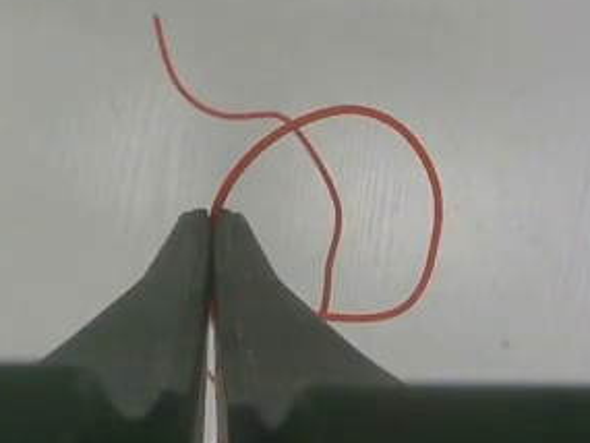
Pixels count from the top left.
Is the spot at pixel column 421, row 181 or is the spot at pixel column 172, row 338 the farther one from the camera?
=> the spot at pixel column 421, row 181
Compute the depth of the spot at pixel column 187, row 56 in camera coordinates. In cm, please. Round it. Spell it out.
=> thirty-nine centimetres
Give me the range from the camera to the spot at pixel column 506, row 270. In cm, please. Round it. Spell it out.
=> forty-one centimetres
